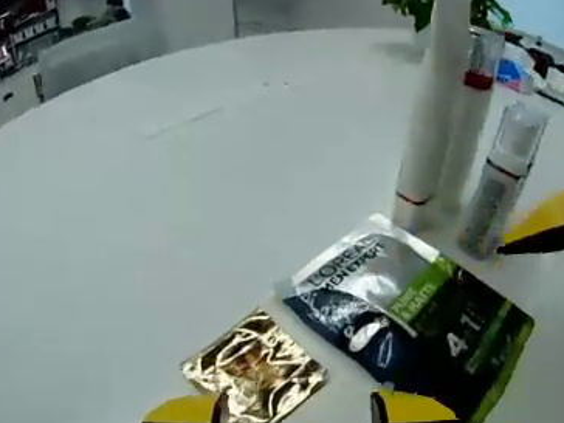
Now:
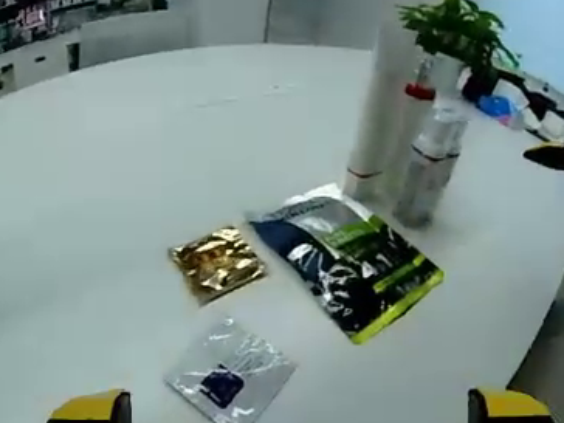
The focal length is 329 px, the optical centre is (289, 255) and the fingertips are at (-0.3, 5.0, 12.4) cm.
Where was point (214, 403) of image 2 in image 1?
out of view
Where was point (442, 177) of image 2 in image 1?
[518, 192]
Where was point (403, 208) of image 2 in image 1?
[474, 237]
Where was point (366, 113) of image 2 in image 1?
[421, 119]
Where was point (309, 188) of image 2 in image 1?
[348, 226]
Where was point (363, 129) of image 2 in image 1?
[417, 142]
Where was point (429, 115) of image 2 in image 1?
[500, 114]
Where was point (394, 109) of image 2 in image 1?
[451, 110]
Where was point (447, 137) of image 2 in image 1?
[530, 145]
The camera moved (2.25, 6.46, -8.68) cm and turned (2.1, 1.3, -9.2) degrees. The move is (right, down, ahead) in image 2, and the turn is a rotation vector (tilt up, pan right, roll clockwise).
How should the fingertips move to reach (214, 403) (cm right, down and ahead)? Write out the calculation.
Match in image 1: out of view, so can't triangulate
Depth by eye ≈ 17.9 cm
Right of the camera ≈ -4.5 cm
Down from the camera ≈ 8.9 cm
Offset = (right, down, depth) - fingertips = (-4.5, 8.9, 17.9) - (-0.3, 5.0, 12.4) = (-4.2, 3.9, 5.5) cm
Between the fingers? no
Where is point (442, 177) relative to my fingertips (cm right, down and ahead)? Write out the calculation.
Match in image 1: (518, 192)
Lens distortion: too large to triangulate
Depth by eye ≈ 29.5 cm
Right of the camera ≈ 15.2 cm
Down from the camera ≈ -7.7 cm
Offset = (right, down, depth) - fingertips = (15.2, -7.7, 29.5) - (-0.3, 5.0, 12.4) = (15.5, -12.7, 17.1) cm
Between the fingers? no
